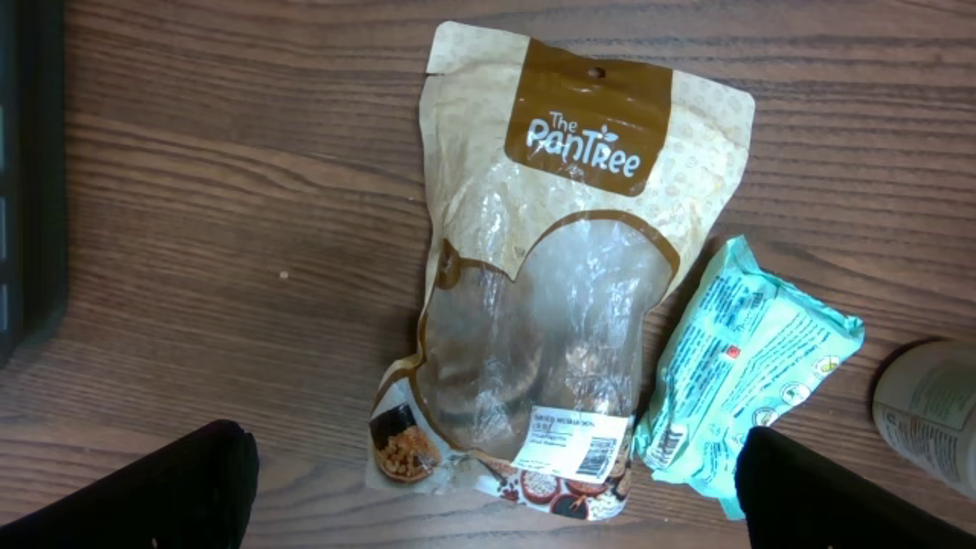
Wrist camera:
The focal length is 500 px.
Prompt: From the camera's view, to catch the teal packet seen at [760, 342] before it topples sideways into the bottle seen at [923, 406], put the support on its left or right side?
1) left 2) right
Response: 2

Prompt: Asked to hand over the right-hand one of the two as seen in the picture, which would you give, the bottle seen at [923, 406] or the teal packet seen at [760, 342]?
1) the teal packet 2) the bottle
Response: 2

